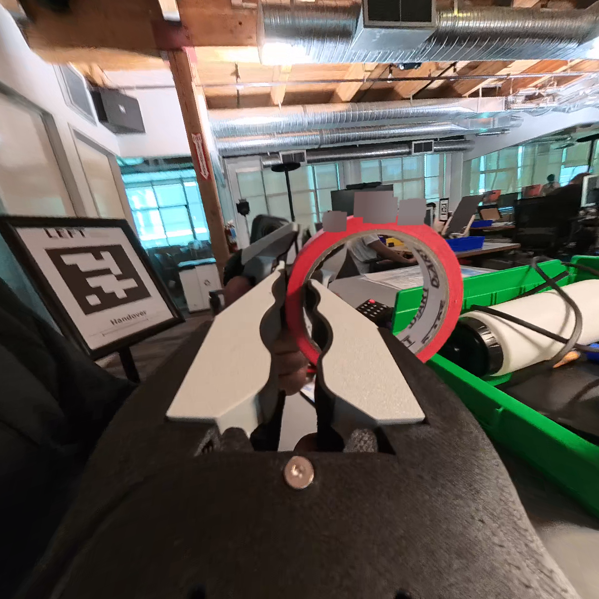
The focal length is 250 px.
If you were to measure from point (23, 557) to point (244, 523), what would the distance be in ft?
0.767

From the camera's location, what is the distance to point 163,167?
169.52 inches

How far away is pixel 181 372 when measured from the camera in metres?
0.075

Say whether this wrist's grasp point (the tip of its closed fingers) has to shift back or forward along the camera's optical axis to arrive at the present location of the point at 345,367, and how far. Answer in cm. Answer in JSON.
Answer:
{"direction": "back", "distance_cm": 7.4}

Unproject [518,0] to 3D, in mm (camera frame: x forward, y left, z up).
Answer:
(2672, -2324, 3179)

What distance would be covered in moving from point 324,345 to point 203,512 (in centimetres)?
6.8

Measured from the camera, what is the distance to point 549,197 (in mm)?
2842

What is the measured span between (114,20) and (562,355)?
3837 millimetres

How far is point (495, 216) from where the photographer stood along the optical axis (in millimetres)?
4315

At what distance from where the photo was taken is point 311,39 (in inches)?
85.57

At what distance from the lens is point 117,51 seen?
237.5cm

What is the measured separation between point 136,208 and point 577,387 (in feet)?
18.203

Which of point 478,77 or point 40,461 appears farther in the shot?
point 478,77

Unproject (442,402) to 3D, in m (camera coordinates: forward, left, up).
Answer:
(0.070, -0.040, -0.029)

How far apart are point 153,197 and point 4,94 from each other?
8.616ft

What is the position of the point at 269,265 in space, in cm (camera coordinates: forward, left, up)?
(17.4, 2.1, 2.3)

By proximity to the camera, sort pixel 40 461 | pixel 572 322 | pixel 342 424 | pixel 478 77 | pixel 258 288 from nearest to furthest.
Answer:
pixel 342 424 < pixel 258 288 < pixel 40 461 < pixel 572 322 < pixel 478 77

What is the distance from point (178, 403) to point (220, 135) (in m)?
5.117

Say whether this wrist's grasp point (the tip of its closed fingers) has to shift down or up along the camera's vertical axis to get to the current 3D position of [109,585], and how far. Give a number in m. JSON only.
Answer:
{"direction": "down", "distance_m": 0.057}

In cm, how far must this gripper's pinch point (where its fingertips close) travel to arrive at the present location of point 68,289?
56.7

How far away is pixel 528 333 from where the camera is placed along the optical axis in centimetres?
25.4

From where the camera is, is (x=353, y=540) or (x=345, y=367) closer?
(x=353, y=540)

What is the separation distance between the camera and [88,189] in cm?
277.0

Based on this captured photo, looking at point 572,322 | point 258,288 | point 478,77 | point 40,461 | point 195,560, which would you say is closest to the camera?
point 195,560

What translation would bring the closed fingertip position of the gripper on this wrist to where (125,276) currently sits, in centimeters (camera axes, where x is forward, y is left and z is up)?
(45.0, 41.6, 4.0)

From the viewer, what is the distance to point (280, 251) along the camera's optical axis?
0.161 metres

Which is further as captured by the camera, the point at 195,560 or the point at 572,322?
the point at 572,322
